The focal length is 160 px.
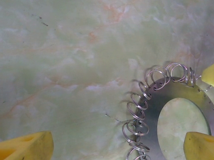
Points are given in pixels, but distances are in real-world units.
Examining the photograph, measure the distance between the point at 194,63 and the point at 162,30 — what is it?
69 millimetres

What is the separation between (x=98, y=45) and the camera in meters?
0.185

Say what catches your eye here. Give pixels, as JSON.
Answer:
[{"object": "flat metal keyring", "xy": [212, 112]}]

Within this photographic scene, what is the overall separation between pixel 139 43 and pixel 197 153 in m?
0.155

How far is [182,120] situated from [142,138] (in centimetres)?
6.4

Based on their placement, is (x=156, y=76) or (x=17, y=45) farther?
(x=156, y=76)

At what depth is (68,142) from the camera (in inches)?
5.70

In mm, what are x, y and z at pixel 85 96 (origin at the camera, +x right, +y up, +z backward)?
(-21, -17, -162)

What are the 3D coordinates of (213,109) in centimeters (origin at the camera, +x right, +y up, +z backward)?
(15.2, -4.2, -22.5)

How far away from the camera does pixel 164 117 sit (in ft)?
0.621

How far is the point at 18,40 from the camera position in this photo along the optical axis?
6.07 inches

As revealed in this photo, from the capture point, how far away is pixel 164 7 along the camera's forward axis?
248 mm

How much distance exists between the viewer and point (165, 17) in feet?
0.794

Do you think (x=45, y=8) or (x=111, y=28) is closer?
(x=45, y=8)

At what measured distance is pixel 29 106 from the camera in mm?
142

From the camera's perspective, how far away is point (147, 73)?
0.199m

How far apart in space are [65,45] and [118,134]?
105mm
